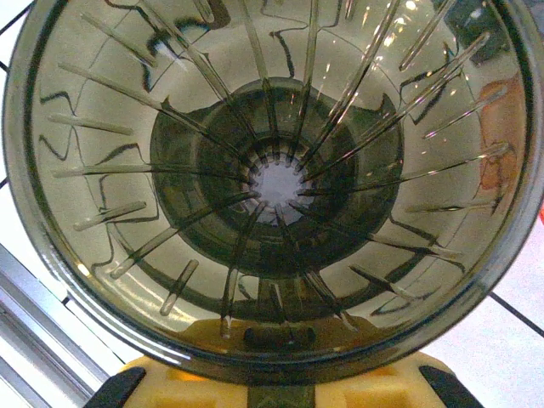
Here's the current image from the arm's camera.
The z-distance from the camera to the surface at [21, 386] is 22.2 centimeters.
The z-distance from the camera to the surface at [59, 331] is 22.8 centimeters.
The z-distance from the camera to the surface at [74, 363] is 22.4 centimeters.
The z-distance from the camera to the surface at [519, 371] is 22.6 centimeters.
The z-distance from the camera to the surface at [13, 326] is 23.0 centimeters.
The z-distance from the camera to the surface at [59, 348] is 22.6 centimeters.
